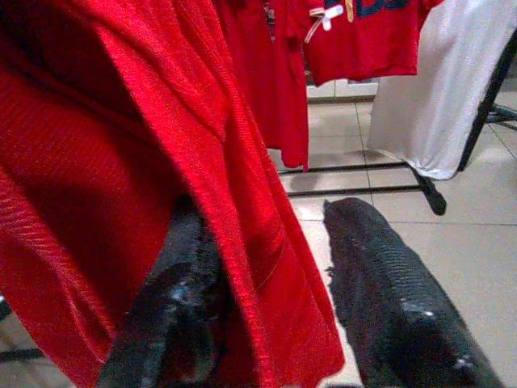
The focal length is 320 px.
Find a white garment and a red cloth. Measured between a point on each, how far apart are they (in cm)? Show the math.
White garment: pixel (424, 113), depth ≈ 98.5 cm
Red cloth: pixel (372, 46), depth ≈ 84.2 cm
Gap across the image ≈ 25.3 cm
Depth gap = 98.5 - 84.2 = 14.3 cm
Straight-line distance = √(gap across the image² + depth gap²) = √(25.3² + 14.3²) = 29.1 cm
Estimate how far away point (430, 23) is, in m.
0.854
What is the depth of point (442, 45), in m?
0.867
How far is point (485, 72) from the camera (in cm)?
83.5
